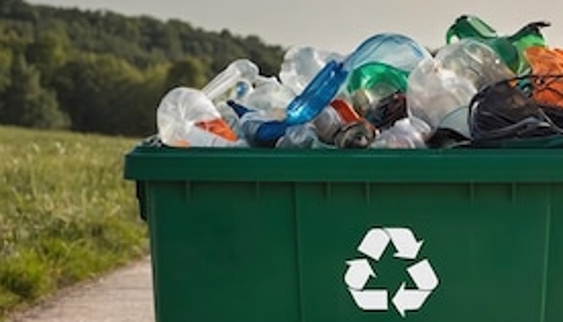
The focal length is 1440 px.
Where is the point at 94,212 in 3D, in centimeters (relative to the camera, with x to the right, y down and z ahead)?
(-142, 40, 1104)

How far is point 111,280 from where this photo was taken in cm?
915

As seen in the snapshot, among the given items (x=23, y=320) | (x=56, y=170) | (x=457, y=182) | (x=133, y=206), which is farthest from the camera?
(x=56, y=170)

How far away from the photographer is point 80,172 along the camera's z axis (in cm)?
1538

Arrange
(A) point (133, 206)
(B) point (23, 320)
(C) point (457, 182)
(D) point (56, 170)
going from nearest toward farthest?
1. (C) point (457, 182)
2. (B) point (23, 320)
3. (A) point (133, 206)
4. (D) point (56, 170)

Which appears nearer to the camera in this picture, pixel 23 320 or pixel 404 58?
pixel 404 58

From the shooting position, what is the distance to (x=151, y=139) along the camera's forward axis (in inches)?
191

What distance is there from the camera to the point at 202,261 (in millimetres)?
4567

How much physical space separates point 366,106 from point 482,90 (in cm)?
45

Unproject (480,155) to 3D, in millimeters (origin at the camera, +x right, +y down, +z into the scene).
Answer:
(612, -16, 4406)

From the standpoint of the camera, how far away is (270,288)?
4548 mm

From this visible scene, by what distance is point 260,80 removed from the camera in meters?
5.05

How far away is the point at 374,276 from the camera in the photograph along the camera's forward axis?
4489 millimetres

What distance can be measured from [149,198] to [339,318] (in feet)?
2.33

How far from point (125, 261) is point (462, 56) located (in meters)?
5.65

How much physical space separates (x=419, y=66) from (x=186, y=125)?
791 mm

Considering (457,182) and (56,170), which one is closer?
(457,182)

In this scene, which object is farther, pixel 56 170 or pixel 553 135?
pixel 56 170

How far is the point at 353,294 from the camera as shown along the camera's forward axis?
4515 millimetres

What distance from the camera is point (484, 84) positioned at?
4.78m

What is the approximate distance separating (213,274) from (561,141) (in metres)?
1.17

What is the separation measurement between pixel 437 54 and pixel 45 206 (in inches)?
256

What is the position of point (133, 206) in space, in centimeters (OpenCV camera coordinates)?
(-127, 39, 1244)
